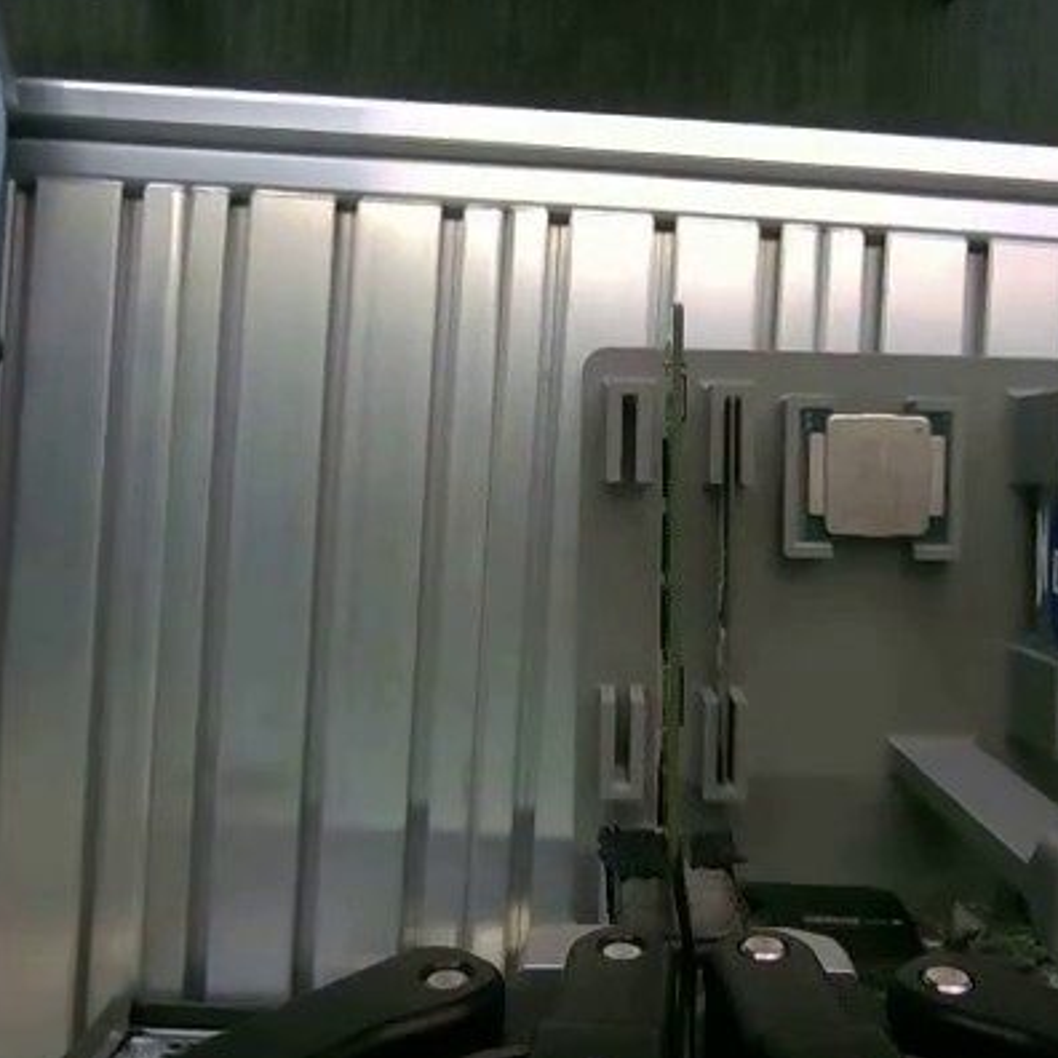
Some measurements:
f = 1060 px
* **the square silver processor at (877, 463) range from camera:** 38 centimetres
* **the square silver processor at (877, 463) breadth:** 4 centimetres
